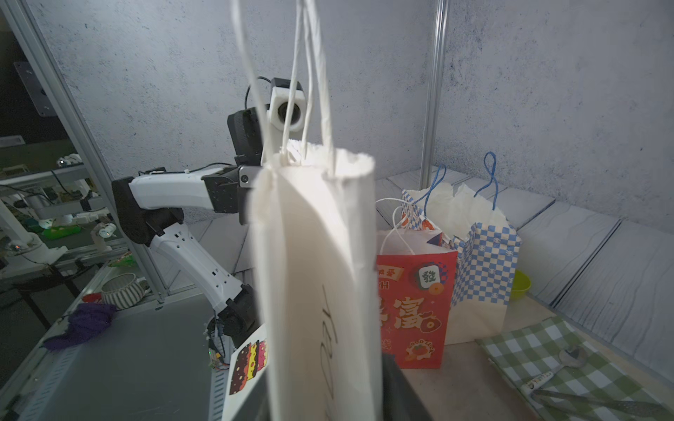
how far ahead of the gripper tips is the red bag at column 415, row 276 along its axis 10.7 inches or so.
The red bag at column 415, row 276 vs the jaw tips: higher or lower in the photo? The red bag at column 415, row 276 is higher in the photo.
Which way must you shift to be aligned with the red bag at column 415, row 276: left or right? Easy: right.
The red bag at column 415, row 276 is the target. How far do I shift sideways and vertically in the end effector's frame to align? Shift 5.6 inches right and 6.9 inches down.
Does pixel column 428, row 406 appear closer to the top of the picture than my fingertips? No.
